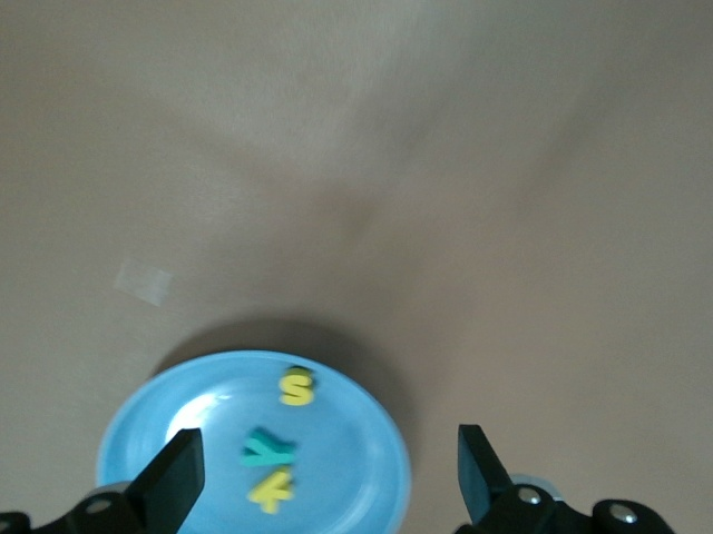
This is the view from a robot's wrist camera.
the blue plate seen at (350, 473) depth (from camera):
30.3 centimeters.
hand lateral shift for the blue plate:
Right: 0.3 centimeters.
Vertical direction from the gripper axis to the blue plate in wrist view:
Down.
